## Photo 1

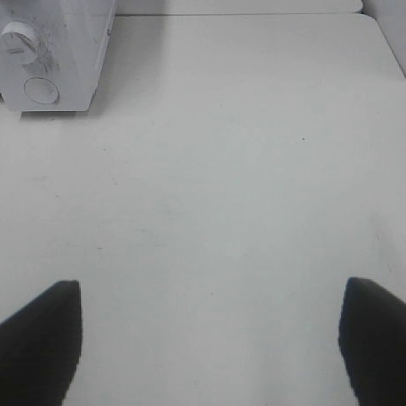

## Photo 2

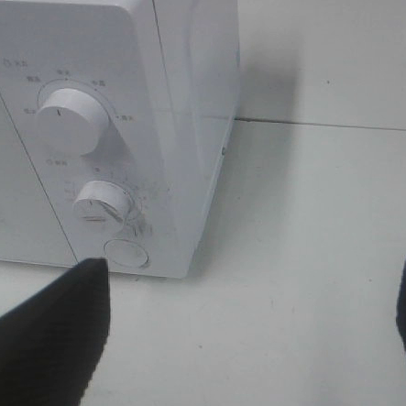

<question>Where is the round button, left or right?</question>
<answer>Left</answer>
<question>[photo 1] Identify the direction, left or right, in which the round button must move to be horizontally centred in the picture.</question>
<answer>Right</answer>
